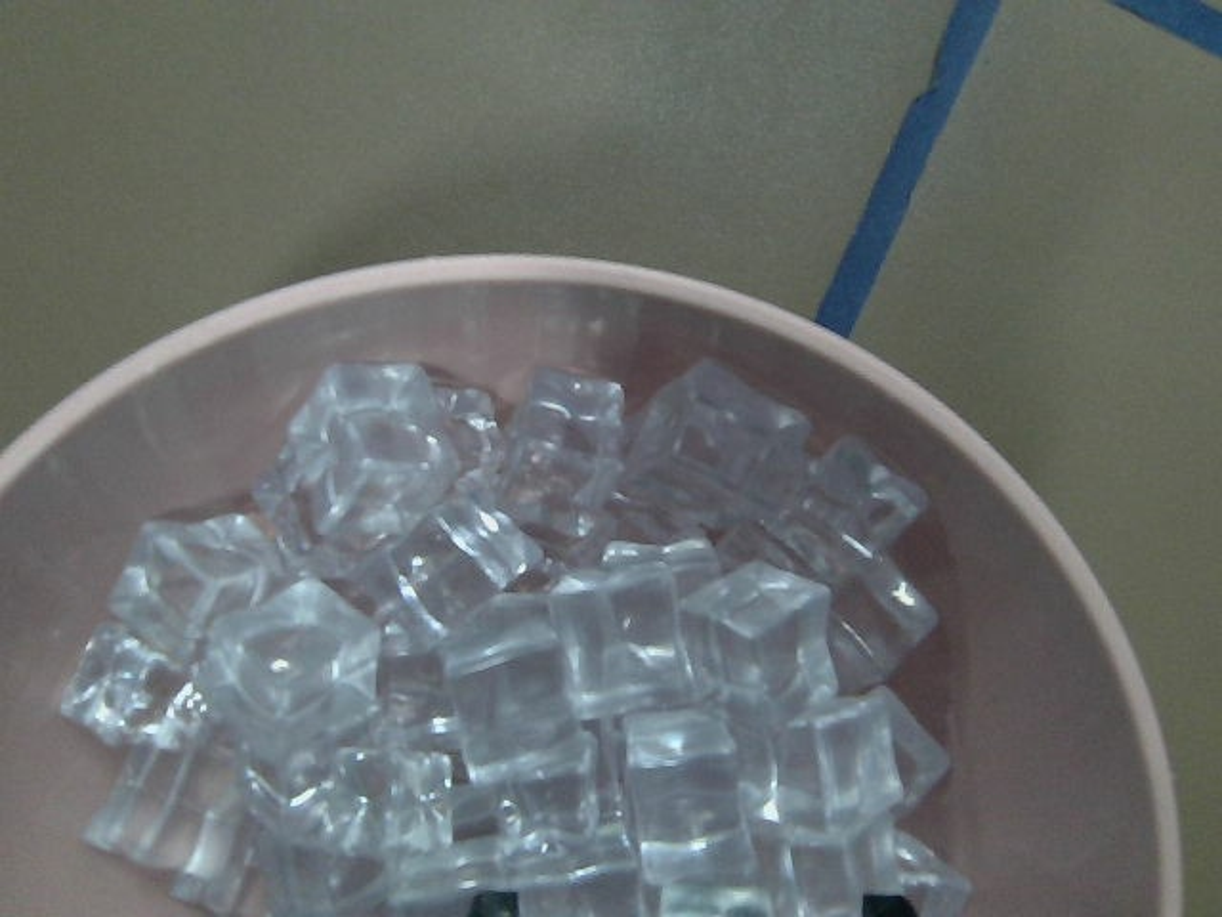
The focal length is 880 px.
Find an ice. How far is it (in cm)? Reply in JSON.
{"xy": [680, 778], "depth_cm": 16.3}
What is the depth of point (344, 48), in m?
0.211
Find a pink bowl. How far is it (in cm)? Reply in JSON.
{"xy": [1054, 810], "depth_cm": 15.4}
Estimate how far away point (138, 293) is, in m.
0.213
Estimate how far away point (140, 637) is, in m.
0.163
